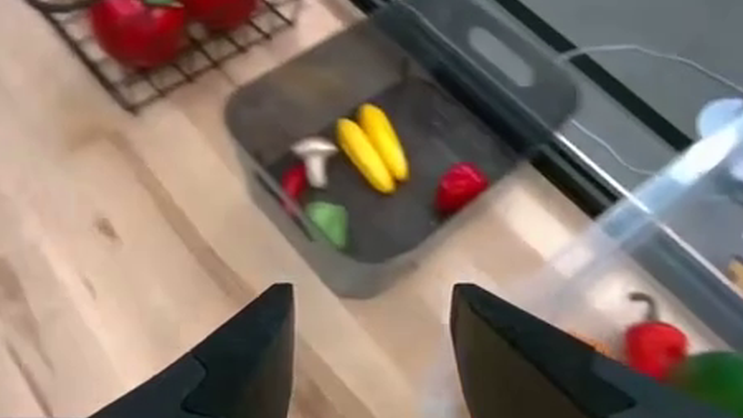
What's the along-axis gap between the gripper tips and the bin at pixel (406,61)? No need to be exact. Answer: 14 inches
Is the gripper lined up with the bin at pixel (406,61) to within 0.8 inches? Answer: nope
